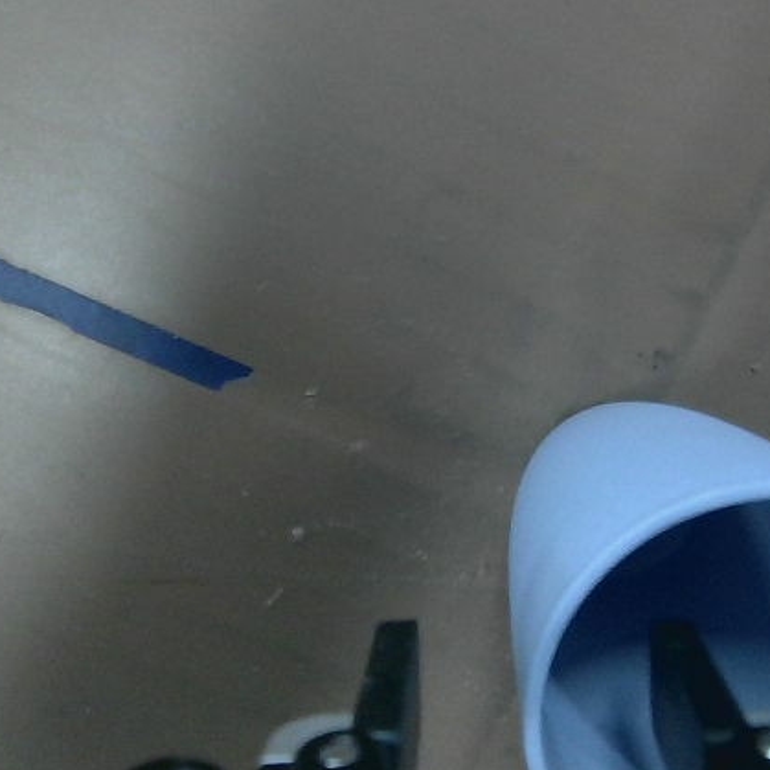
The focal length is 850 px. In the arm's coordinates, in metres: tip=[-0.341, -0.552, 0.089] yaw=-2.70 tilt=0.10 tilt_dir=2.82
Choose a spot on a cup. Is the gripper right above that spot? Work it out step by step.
Cup: at (737, 566)
Spot straight below the gripper: (533, 618)
Gap right in the picture ≈ 0.060 m
Gap up in the picture ≈ -0.011 m (measured in the arm's xy plane; from this camera angle, the point appears above the landing spot)
Picture right, in the arm's axes = (cos(yaw), sin(yaw)) = (cos(-2.70), sin(-2.70)) = (-0.904, -0.427)
Picture up, in the arm's axes = (-sin(yaw), cos(yaw)) = (0.427, -0.904)
Move = gap right × picture right + gap up × picture up = 0.060 × (-0.904, -0.427) + (-0.011) × (0.427, -0.904) = (-0.059, -0.016) m
Goal = tip + move = (-0.341, -0.552) + (-0.059, -0.016) = (-0.400, -0.568) m
Distance to move = √((-0.059)² + (-0.016)²) = 0.061 m
Lined up (within 0.02 m)? 0.061 ≥ 0.02, so no
